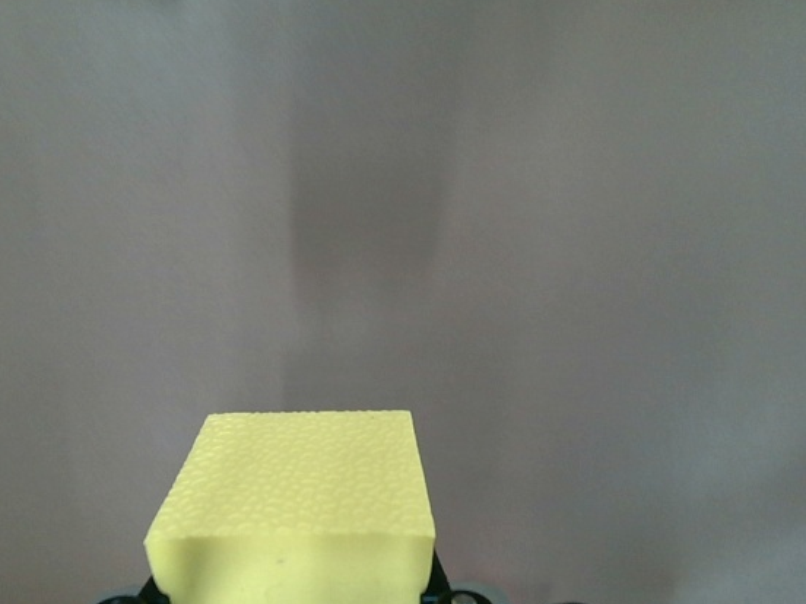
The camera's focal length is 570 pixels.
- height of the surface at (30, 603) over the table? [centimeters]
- The surface at (30, 603) is 0.0 centimetres above the table.
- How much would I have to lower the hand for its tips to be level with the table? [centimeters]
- To bring its tips level with the table, the hand must descend 12.7 centimetres.
